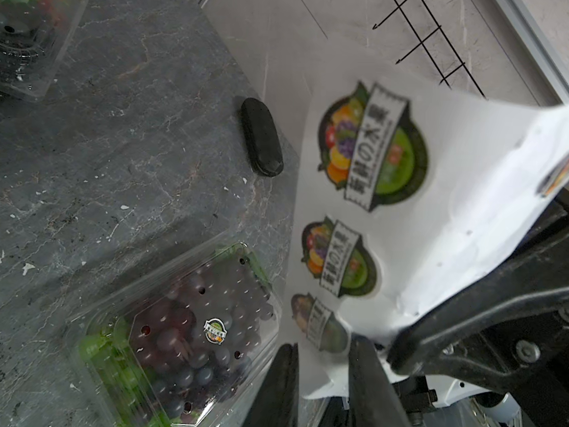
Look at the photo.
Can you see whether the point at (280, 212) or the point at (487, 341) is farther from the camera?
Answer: the point at (280, 212)
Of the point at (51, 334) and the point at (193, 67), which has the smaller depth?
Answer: the point at (51, 334)
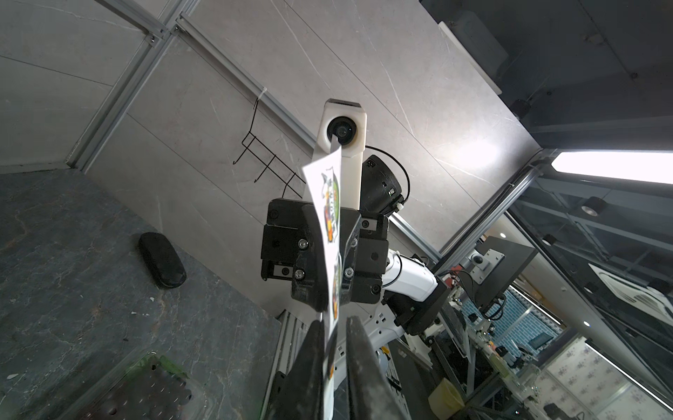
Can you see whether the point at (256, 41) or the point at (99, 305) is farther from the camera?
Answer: the point at (256, 41)
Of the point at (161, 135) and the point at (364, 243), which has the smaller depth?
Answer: the point at (364, 243)
